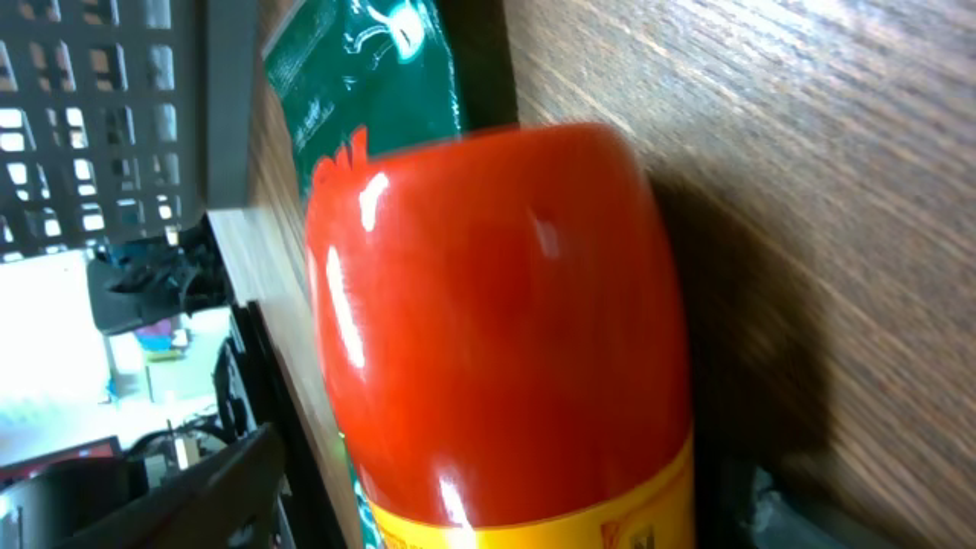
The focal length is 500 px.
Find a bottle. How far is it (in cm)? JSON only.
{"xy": [504, 336], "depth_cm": 6.6}
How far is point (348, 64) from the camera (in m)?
0.16
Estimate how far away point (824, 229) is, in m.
0.07
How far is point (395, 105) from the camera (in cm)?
14.4
